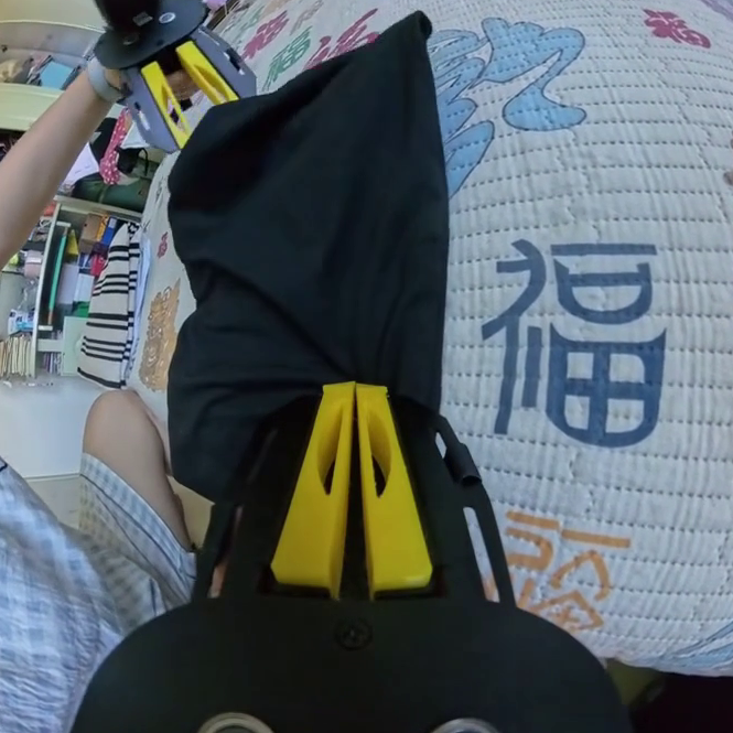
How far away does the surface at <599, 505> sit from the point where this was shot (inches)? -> 3.3
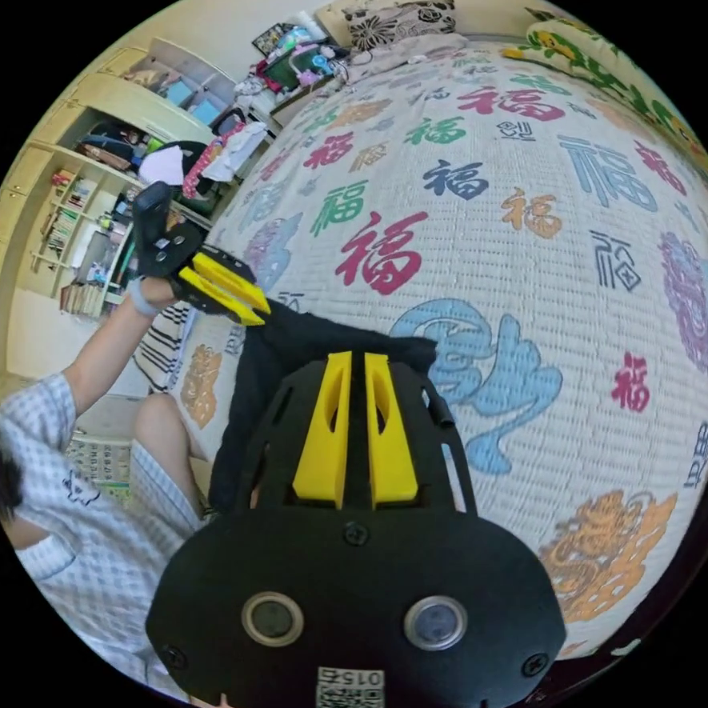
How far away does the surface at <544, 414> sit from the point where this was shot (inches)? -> 4.8
